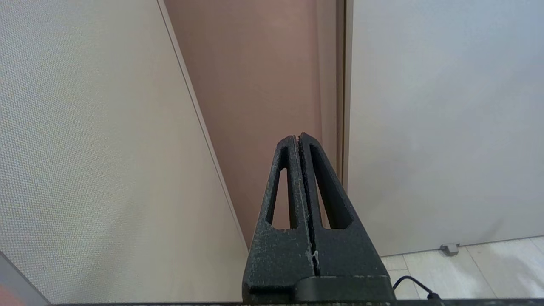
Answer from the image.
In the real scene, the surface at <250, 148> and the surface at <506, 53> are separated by 539 mm, point to point.
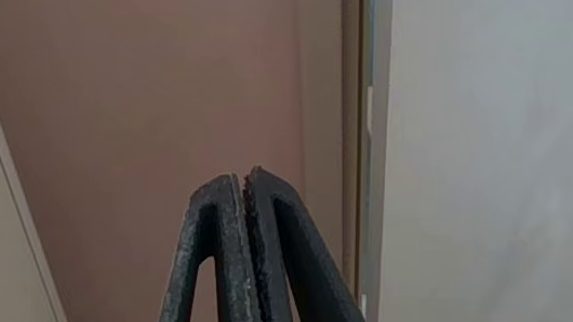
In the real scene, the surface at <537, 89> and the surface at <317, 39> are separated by 174 mm, point to point.
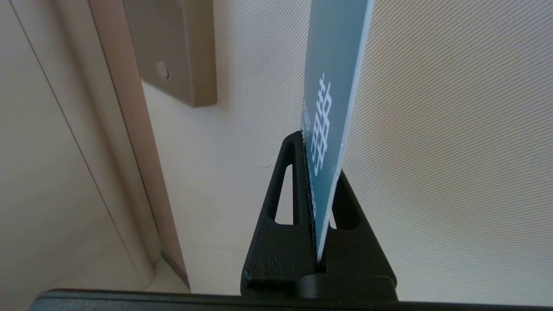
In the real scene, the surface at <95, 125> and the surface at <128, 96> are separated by 92 mm, point to point.
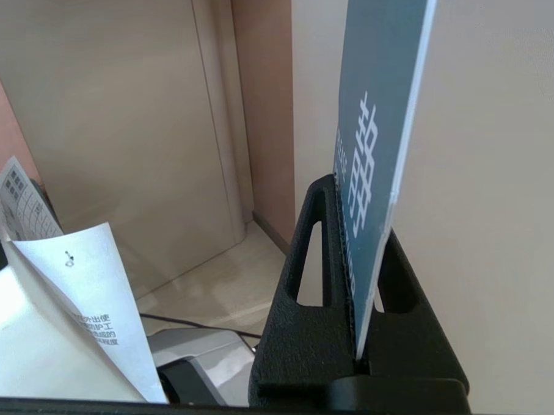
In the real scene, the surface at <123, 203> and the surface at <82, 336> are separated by 698 mm, point to point.
